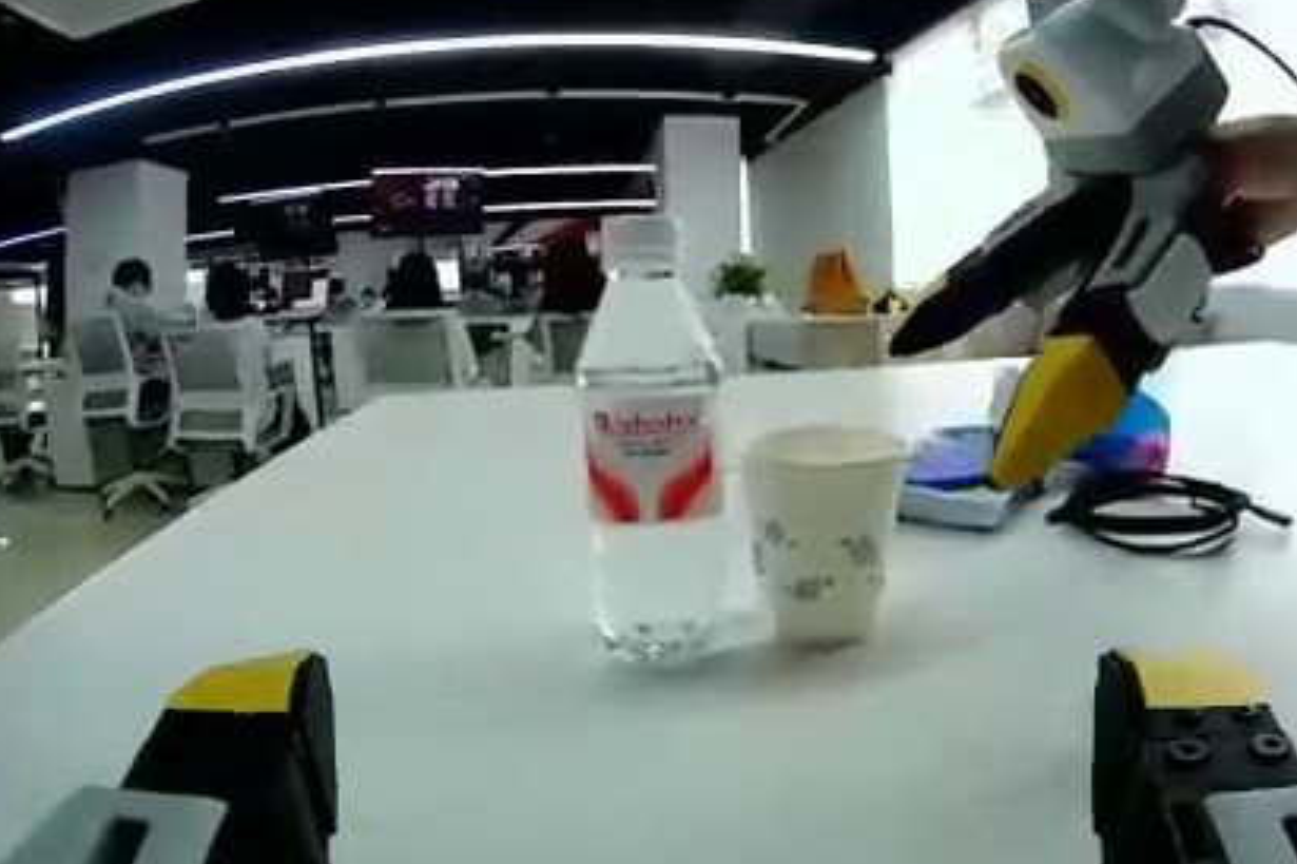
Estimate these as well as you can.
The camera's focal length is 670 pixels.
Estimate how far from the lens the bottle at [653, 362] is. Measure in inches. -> 9.5 inches
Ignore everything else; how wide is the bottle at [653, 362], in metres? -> 0.048 metres
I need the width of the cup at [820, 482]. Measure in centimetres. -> 5.5 centimetres
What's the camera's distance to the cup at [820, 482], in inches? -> 9.9 inches
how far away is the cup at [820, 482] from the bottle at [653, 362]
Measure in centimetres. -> 7.8 centimetres
